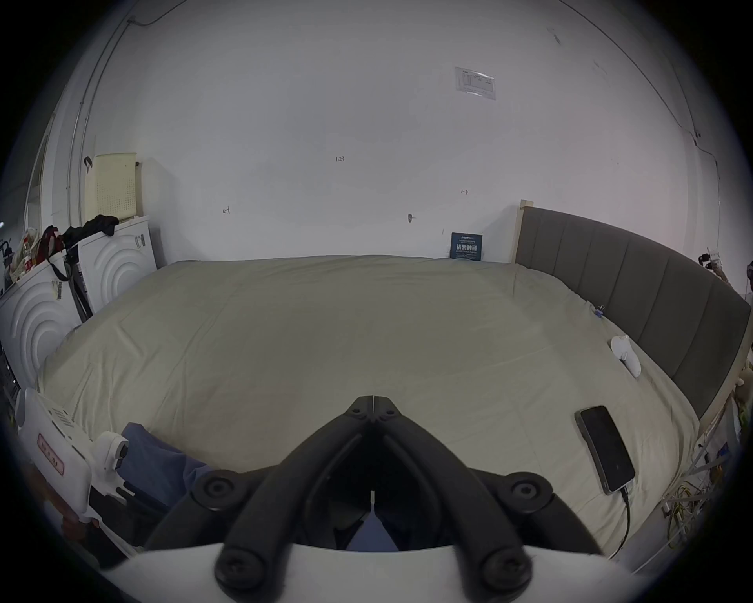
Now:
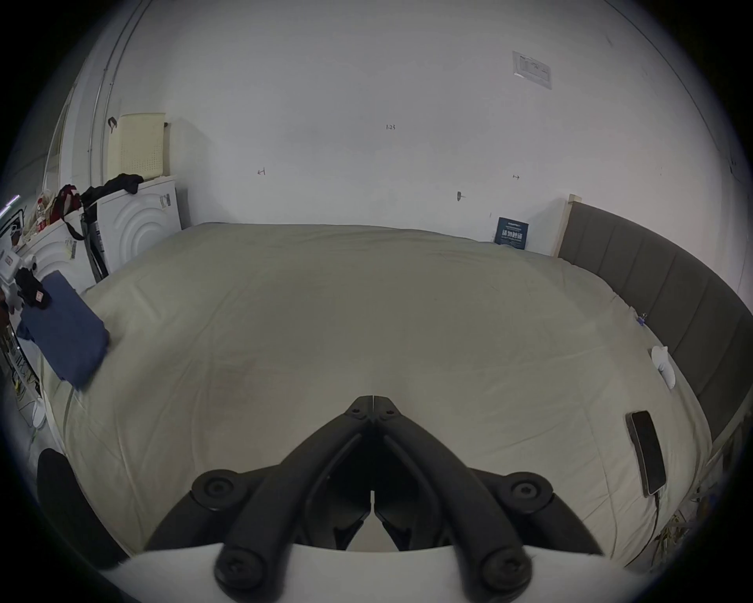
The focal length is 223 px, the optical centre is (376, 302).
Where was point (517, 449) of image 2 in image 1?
hidden
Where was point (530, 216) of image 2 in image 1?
[483, 227]
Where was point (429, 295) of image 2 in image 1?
[367, 319]
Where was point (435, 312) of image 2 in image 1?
[369, 335]
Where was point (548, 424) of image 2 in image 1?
[470, 429]
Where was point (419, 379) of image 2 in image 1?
[345, 394]
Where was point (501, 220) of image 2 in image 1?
[454, 235]
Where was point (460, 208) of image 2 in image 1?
[412, 229]
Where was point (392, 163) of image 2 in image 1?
[344, 194]
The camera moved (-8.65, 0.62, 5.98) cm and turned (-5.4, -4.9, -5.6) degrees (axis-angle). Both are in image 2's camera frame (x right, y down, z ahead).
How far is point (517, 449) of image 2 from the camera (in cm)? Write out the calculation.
Same point in image 1: hidden, so can't triangulate
Estimated depth ≈ 18.4 cm
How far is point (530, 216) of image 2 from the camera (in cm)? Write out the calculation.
Same point in image 1: (483, 227)
Lens distortion: too large to triangulate
Estimated depth ≈ 89.8 cm
